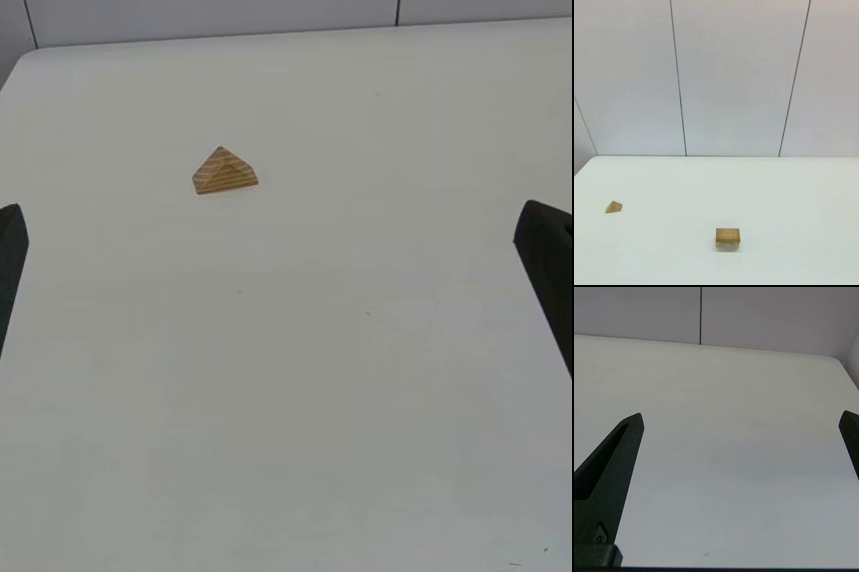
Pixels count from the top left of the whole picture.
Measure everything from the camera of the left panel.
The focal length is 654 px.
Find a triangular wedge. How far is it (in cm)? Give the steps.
Pixel: (224, 172)
Edge pixels: (194, 174), (248, 163)
Size in the image = √((248 − 194)² + (174 − 163)²) = 55 px
True size ≈ 4.3 cm
Distance = focal length × true size / size in the image = 654 × 4.3 / 55 = 51.1 cm
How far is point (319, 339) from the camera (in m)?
0.384
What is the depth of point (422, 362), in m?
0.368
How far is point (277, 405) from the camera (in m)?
0.351
